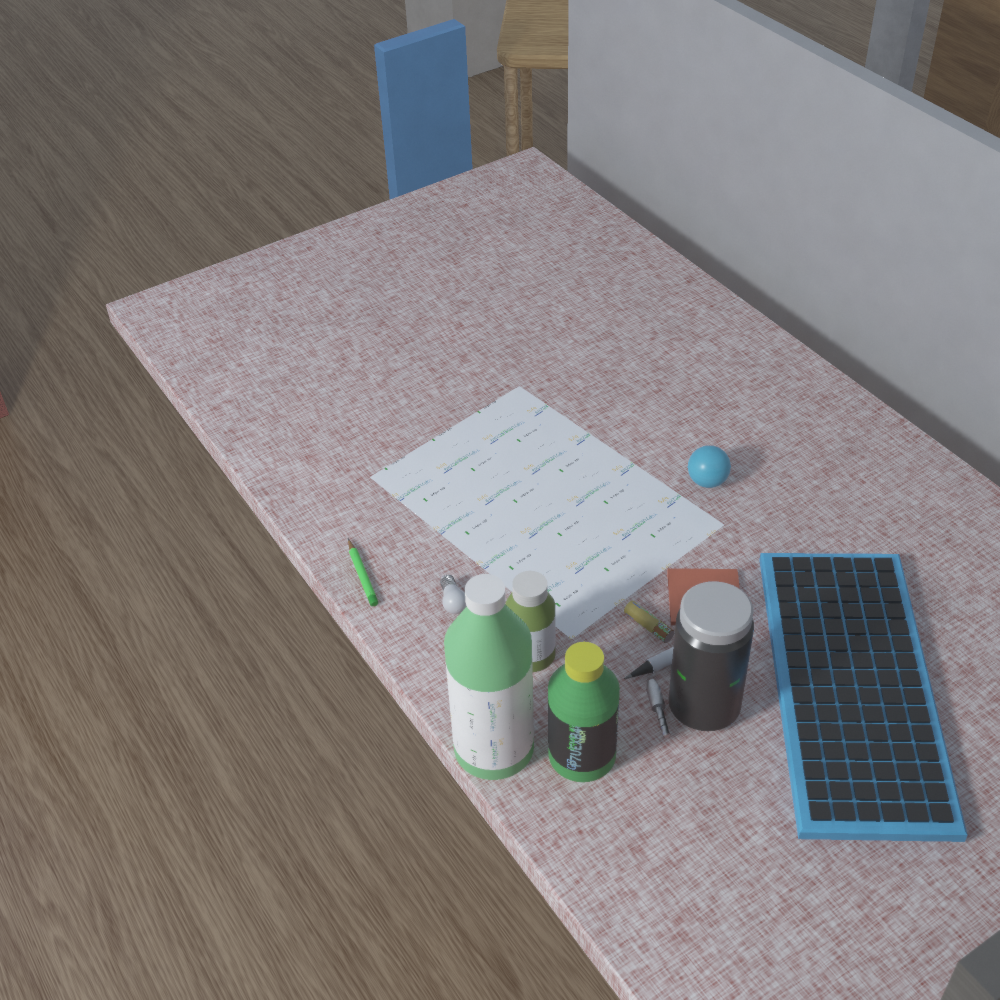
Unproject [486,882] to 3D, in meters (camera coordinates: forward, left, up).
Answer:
(1.890, 0.019, -0.547)

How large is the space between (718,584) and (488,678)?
209 millimetres

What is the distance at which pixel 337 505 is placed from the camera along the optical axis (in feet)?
4.379

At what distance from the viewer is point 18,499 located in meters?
2.483

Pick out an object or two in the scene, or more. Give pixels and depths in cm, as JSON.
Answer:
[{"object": "battery", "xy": [649, 621], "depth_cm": 119.7}]

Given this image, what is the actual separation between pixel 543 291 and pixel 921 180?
0.455 metres

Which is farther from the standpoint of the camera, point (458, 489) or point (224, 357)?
point (224, 357)

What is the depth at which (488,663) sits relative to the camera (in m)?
0.997

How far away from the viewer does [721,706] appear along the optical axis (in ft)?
3.595

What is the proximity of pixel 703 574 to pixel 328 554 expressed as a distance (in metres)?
0.361

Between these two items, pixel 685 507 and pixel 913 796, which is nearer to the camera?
pixel 913 796

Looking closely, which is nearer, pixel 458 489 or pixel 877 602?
pixel 877 602

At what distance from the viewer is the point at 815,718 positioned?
111.1 centimetres

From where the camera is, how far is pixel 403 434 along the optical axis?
140.8 centimetres

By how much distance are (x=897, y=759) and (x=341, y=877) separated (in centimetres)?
104.4

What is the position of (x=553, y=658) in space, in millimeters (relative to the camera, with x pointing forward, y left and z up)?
(1183, -48, -142)

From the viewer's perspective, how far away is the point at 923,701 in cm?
112.0

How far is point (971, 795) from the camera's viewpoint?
1073mm
